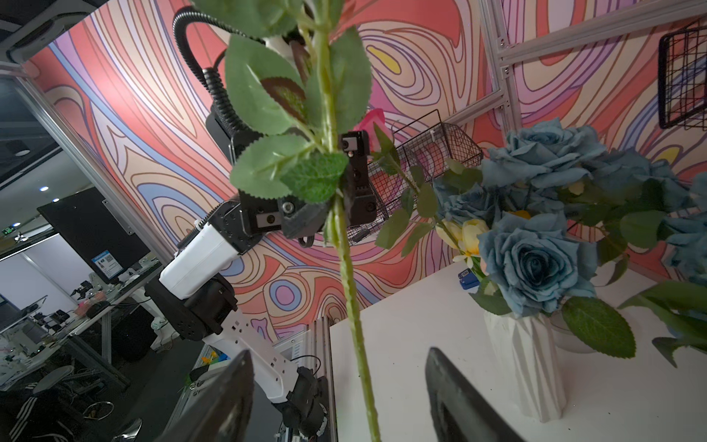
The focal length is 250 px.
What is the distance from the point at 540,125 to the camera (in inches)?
9.89

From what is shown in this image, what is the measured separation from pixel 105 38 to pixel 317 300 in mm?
806

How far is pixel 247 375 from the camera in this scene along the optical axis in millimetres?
87

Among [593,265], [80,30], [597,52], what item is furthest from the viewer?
[80,30]

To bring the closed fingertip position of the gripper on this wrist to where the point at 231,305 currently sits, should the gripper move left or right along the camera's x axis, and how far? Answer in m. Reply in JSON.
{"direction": "left", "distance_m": 0.200}

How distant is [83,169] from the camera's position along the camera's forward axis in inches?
23.15

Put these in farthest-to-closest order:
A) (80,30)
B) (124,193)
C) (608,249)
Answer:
1. (124,193)
2. (80,30)
3. (608,249)

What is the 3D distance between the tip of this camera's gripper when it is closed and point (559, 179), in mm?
242

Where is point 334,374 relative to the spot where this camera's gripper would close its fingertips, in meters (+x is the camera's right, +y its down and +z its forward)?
(-0.020, 0.332, 0.564)

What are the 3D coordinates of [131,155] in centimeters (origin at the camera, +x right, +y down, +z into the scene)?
(-52.3, -15.1, 61.4)

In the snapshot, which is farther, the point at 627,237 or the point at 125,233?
the point at 125,233

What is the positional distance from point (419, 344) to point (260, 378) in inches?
14.84

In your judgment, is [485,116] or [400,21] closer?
[400,21]

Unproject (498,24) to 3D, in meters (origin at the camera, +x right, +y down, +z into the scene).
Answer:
(0.377, -0.439, 0.592)

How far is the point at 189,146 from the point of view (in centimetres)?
62.0

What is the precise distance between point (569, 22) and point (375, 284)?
2.413 ft

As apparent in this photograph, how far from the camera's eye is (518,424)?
1.353 feet

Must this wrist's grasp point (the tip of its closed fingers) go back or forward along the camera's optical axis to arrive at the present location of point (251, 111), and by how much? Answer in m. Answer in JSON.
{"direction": "forward", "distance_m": 0.018}

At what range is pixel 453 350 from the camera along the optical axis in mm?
564

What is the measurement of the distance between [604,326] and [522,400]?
28.3 cm

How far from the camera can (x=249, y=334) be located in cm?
46.5

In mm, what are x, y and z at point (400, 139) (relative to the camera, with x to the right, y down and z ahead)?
(160, -206, 676)

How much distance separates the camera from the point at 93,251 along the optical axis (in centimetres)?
65.1

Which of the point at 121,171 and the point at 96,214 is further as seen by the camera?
the point at 96,214

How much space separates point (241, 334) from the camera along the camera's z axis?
0.450 m

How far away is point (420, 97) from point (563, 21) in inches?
11.32

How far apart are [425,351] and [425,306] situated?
0.418ft
